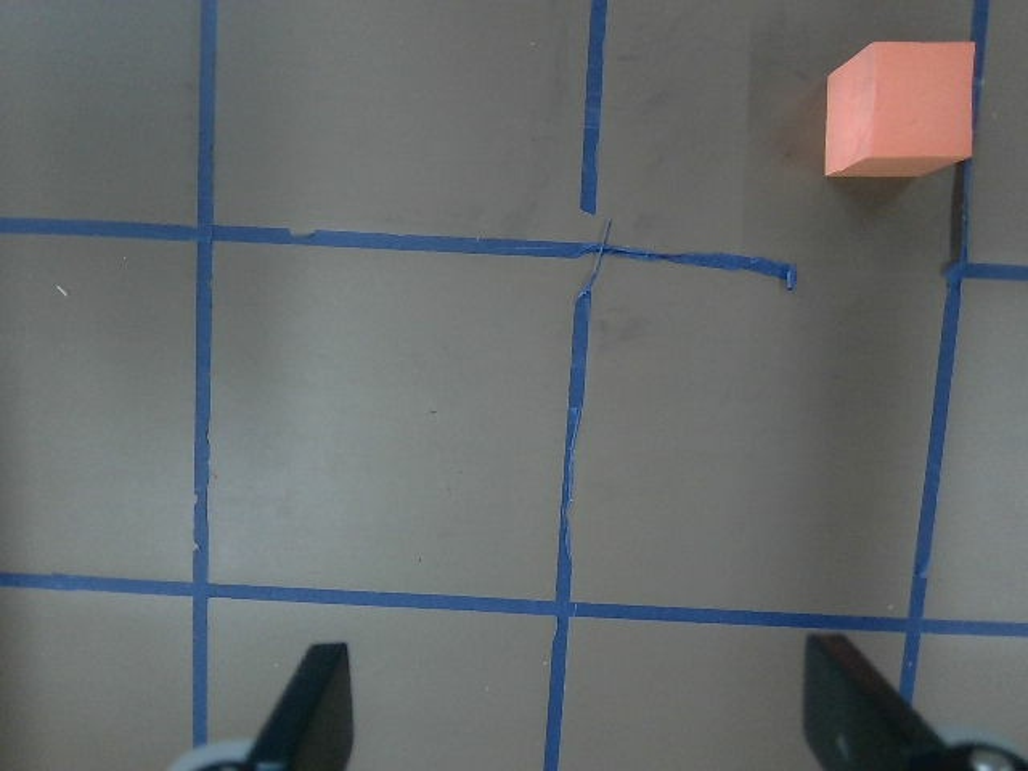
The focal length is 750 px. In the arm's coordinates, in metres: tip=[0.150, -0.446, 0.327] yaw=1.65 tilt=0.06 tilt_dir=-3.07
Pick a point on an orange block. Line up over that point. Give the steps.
Orange block: at (901, 95)
Going straight down, the gripper lands at: (540, 453)
Offset right in the image ≈ 0.202 m
Offset up in the image ≈ 0.203 m
Image right, in the arm's axes = (cos(yaw), sin(yaw)) = (cos(1.65), sin(1.65)) = (-0.079, 0.997)
Image up, in the arm's axes = (-sin(yaw), cos(yaw)) = (-0.997, -0.079)
Move = offset right · image right + offset up · image up = 0.202 · (-0.079, 0.997) + 0.203 · (-0.997, -0.079) = (-0.218, 0.185) m
Goal = tip + move = (0.150, -0.446) + (-0.218, 0.185) = (-0.068, -0.261) m
Distance to move = √((-0.218)² + 0.185²) = 0.286 m
Lined up already (within 0.02 m)? 0.286 ≥ 0.02, so no
